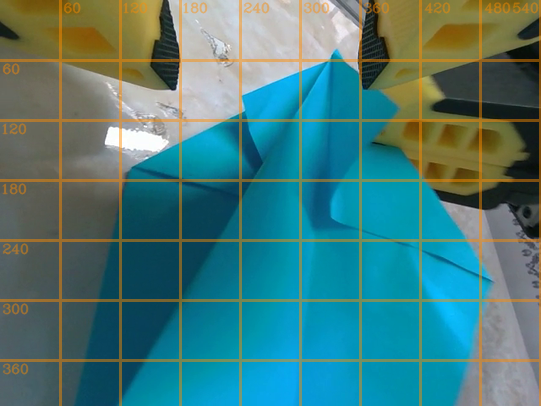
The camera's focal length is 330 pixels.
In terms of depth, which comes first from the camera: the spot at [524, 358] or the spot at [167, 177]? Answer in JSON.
{"value": "spot at [167, 177]"}

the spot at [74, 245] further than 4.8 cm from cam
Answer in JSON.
{"value": true}

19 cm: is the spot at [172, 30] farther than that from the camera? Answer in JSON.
{"value": false}

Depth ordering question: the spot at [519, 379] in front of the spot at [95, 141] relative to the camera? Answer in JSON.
{"value": false}

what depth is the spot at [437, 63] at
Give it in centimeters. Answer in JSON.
{"value_cm": 7.4}

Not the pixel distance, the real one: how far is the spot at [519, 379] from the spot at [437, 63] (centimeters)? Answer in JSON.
{"value_cm": 58.8}

